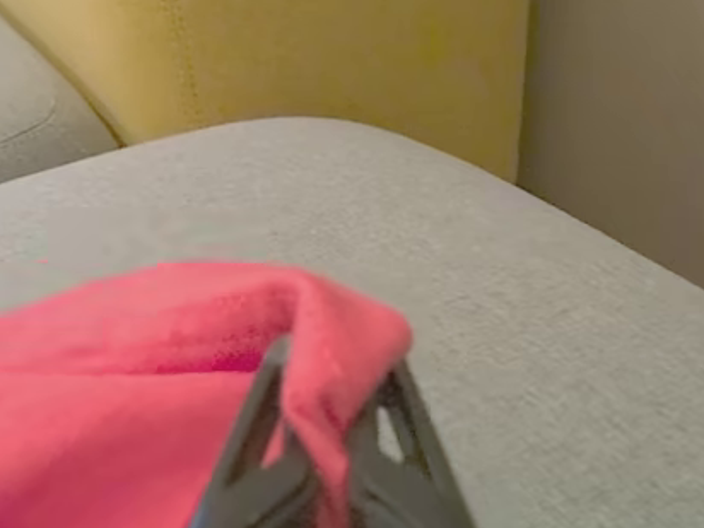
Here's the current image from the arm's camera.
Q1. Which is closest to the camera between the spot at pixel (11, 82) and the spot at pixel (5, 29)?
[a] the spot at pixel (11, 82) [b] the spot at pixel (5, 29)
A1. a

Q2. Tell me the distance from the viewpoint to the spot at pixel (602, 161).
[a] 452mm [b] 312mm [c] 654mm
A2. c

Q3. How far is the spot at pixel (581, 392) from me, looking through this camera?
[a] 728mm [b] 247mm [c] 424mm [d] 144mm
A3. b

Q4. 400mm — is the spot at pixel (571, 108) closer than that to the camera?
[a] No [b] Yes
A4. a

